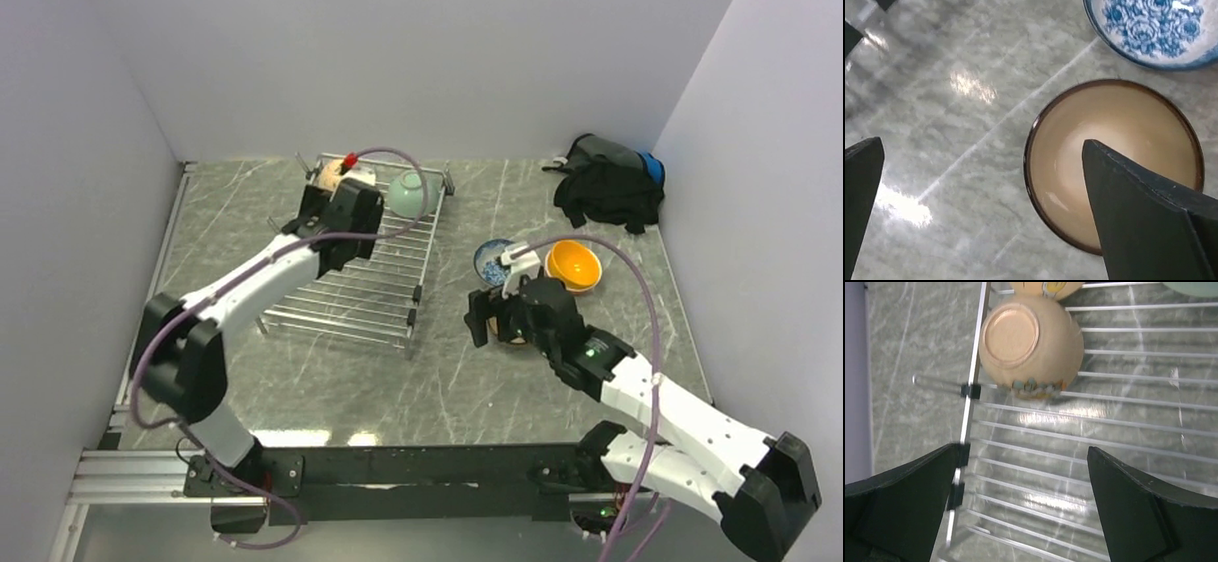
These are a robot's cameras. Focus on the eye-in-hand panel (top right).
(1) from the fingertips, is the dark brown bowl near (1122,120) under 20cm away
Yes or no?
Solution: yes
